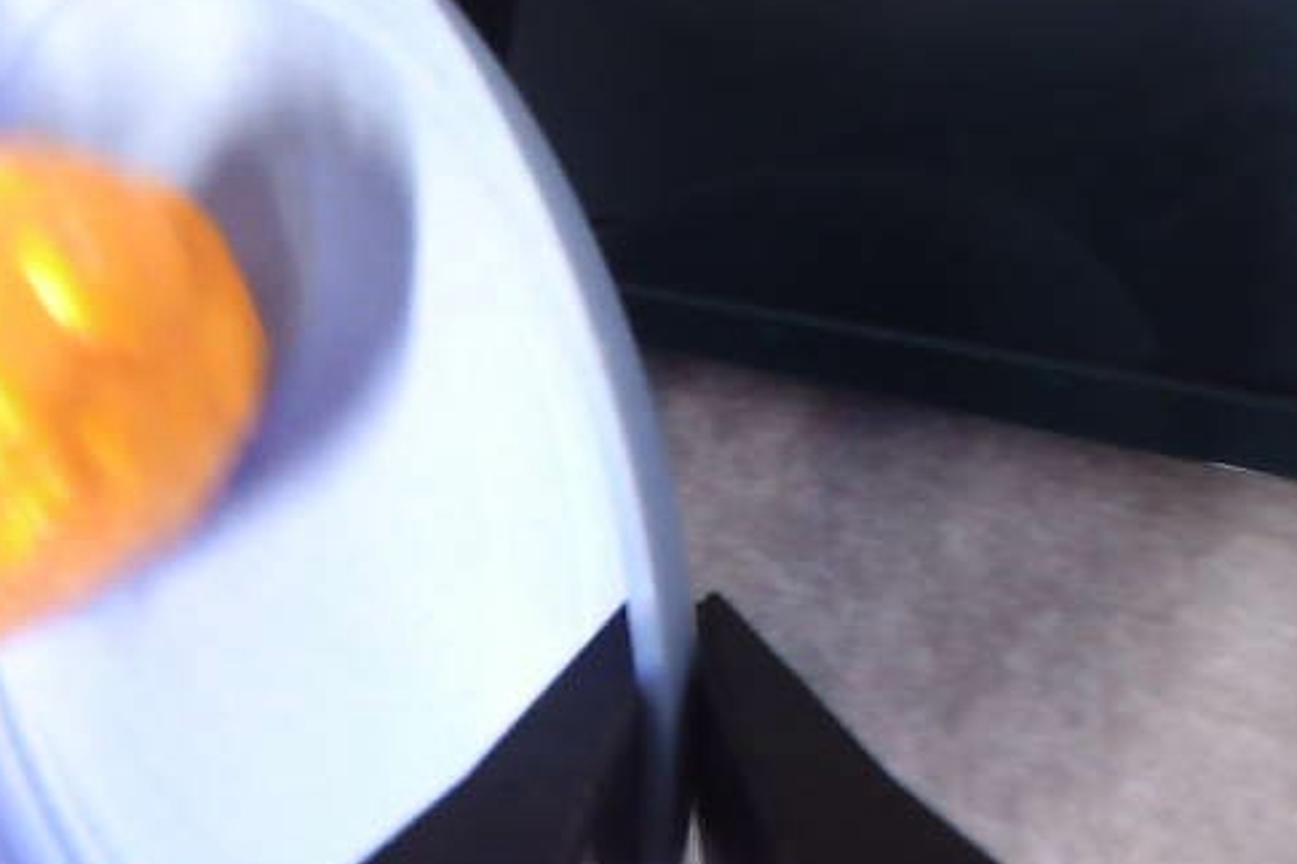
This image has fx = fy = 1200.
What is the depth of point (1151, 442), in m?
0.17
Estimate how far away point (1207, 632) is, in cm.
17.1
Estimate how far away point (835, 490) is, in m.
0.20
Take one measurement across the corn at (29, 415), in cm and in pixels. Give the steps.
Real size ≈ 6.8 cm
Edges: (29, 140), (29, 621)
Size in pixels = 621 - 140 = 481 px
